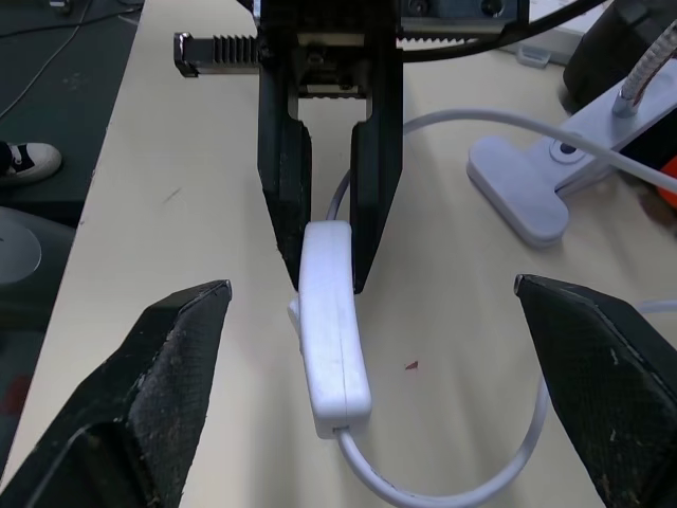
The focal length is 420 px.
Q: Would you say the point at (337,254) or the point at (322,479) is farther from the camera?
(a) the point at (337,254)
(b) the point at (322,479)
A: (b) the point at (322,479)
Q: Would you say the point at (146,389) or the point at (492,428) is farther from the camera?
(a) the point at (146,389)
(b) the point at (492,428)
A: (b) the point at (492,428)
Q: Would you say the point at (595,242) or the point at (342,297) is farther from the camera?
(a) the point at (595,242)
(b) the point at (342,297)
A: (a) the point at (595,242)
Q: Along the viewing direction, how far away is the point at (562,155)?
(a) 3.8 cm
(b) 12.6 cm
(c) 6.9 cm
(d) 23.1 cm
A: (d) 23.1 cm
